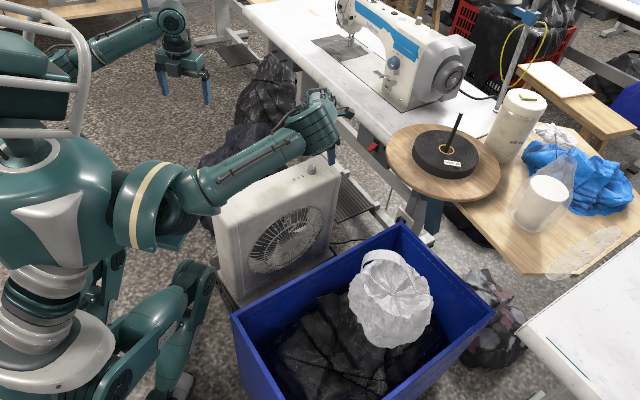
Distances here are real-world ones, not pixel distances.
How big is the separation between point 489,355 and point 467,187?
2.515ft

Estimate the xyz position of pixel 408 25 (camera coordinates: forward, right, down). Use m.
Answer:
(1.153, 0.258, -0.509)

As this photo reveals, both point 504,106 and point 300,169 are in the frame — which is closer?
point 504,106

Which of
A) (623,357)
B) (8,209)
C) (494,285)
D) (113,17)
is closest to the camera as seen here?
(8,209)

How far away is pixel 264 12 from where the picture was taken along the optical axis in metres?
1.631

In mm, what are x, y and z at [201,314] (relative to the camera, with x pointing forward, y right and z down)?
(1189, -356, 344)

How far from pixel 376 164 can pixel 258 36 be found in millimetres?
1985

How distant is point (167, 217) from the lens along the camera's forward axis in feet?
2.260

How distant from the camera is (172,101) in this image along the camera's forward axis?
2.439 metres

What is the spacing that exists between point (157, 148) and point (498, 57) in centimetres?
199.1

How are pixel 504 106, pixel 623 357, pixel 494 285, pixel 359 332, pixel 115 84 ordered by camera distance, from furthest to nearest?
pixel 115 84, pixel 494 285, pixel 359 332, pixel 504 106, pixel 623 357

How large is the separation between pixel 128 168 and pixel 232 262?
1.147 m

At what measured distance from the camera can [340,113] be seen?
109.1 cm

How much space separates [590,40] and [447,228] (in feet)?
9.979

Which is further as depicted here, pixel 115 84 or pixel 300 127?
pixel 115 84

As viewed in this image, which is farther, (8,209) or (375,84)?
(375,84)

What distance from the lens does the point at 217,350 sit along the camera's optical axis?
1.426 m

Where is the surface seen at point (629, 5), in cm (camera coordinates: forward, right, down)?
(210.2, 164.5, -103.4)

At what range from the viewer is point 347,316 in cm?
114.1

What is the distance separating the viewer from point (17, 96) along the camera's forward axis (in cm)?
58.4

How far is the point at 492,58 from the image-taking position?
2.317 m

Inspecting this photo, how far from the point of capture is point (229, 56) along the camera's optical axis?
257.5 centimetres

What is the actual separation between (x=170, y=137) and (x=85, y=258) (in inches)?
62.77
